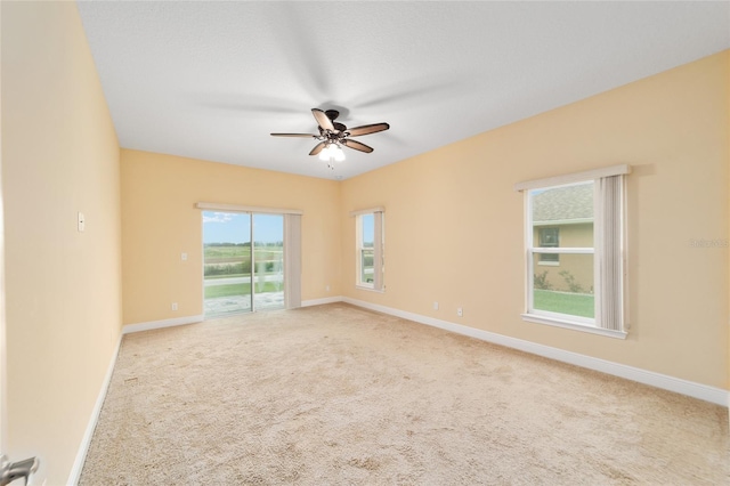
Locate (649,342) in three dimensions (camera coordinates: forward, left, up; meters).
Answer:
(2.64, -2.52, -0.88)

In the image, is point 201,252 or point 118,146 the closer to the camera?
point 118,146

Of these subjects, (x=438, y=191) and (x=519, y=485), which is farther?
(x=438, y=191)

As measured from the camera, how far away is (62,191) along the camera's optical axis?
4.99 feet

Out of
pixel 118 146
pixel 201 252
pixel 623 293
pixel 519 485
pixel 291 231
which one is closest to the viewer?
pixel 519 485

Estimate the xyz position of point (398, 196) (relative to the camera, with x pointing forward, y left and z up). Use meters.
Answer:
(5.25, -0.59, 0.81)

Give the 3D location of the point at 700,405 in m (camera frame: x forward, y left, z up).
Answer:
(2.30, -2.60, -1.26)

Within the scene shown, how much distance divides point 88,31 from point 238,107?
1257mm

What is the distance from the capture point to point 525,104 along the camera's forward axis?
3.15 meters

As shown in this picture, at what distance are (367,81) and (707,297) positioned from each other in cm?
330

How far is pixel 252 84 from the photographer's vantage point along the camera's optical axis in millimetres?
2697

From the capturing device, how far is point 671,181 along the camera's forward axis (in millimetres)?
2533

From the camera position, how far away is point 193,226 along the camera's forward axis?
16.2 feet

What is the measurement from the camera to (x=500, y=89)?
2848 millimetres

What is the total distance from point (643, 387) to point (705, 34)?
279cm

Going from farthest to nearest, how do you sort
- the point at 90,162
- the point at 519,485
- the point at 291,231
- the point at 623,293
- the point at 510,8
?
1. the point at 291,231
2. the point at 623,293
3. the point at 90,162
4. the point at 510,8
5. the point at 519,485

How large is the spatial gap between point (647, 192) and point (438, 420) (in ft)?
8.80

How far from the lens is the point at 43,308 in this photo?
1248mm

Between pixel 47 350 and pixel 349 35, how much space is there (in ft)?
7.99

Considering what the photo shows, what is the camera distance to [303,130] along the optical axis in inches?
150

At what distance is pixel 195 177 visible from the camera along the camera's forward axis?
495cm

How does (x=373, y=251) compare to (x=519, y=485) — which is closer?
(x=519, y=485)

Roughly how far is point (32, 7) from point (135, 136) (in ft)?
10.6
